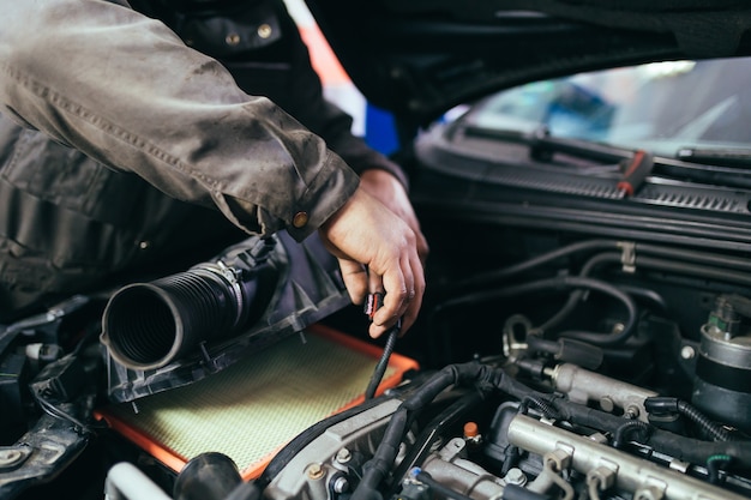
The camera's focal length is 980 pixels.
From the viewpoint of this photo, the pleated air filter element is 999 millimetres away.
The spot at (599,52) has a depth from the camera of 1172 millimetres.
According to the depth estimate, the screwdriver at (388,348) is 964 millimetres from the camera.
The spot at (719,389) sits 920 millimetres from the camera.
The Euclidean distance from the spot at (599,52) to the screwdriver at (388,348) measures 467 millimetres.
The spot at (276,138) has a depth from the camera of 868 millimetres.
